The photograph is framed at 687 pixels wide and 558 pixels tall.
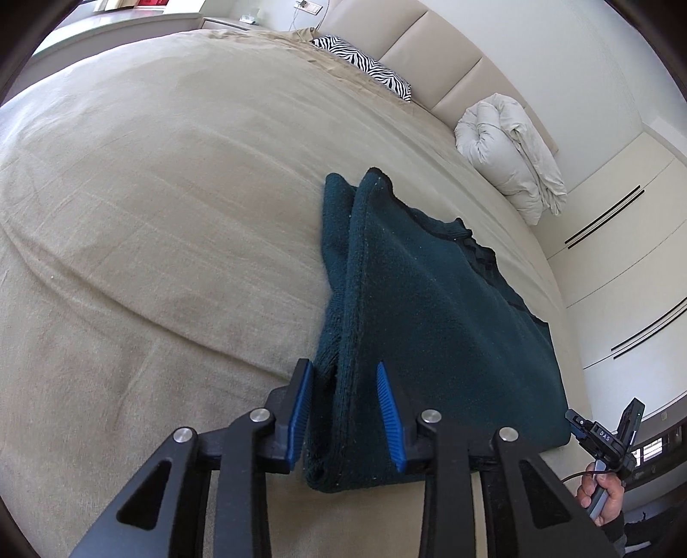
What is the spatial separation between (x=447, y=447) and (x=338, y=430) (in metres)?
0.056

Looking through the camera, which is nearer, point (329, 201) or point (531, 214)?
point (329, 201)

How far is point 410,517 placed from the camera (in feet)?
0.364

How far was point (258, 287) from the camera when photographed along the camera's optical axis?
0.132m

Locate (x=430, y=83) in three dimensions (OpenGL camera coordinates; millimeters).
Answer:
(504, 1229, -1094)

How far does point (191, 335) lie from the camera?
0.099m

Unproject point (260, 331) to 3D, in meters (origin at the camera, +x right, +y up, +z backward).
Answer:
(-0.040, -0.017, -0.122)

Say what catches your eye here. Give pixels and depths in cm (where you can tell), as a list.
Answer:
- zebra pillow [365, 65]
- dark teal knit sweater [434, 309]: 17.2 cm
- beige bedsheet [150, 214]: 10.8 cm
- padded headboard [429, 56]
- rolled white duvet [511, 158]: 87.9 cm

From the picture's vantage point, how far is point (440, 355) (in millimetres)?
161

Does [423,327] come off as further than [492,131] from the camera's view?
No

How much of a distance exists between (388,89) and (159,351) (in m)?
1.384

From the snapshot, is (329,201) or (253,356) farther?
(329,201)

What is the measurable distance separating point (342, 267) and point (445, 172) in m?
0.515

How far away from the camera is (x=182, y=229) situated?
0.118 metres

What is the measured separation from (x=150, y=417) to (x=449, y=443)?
10.5 centimetres

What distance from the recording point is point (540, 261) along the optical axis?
82.9 cm

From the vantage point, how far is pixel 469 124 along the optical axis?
110.5 centimetres

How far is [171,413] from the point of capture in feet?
0.261
